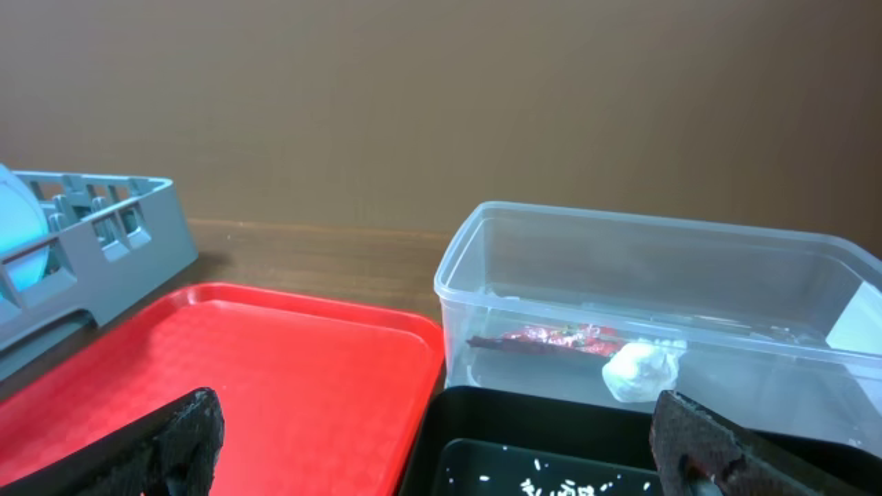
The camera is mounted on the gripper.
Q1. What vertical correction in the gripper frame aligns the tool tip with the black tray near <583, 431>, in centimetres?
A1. You'd move 16.2 centimetres down.

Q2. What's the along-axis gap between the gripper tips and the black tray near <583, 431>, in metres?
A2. Around 0.146 metres forward.

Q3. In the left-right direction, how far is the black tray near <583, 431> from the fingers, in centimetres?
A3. Around 9.6 centimetres right.

